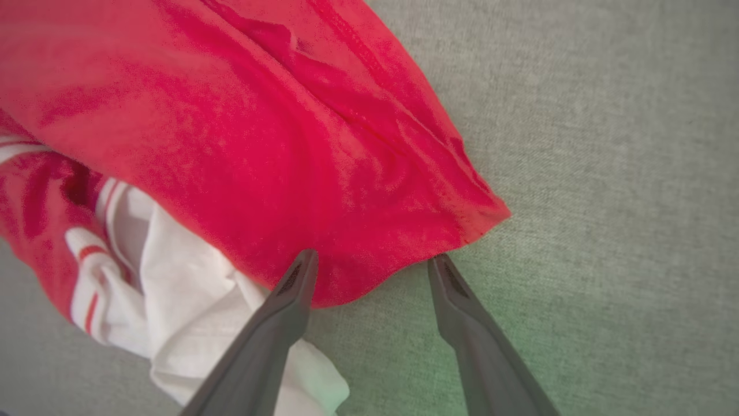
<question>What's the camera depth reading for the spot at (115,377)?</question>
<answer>12.4 cm.</answer>
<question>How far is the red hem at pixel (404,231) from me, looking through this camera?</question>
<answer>The camera is 10.2 cm from the red hem at pixel (404,231).</answer>
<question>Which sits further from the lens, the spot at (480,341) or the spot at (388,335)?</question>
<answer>The spot at (388,335), by depth.</answer>
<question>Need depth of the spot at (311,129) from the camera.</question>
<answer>Roughly 10.8 cm.</answer>
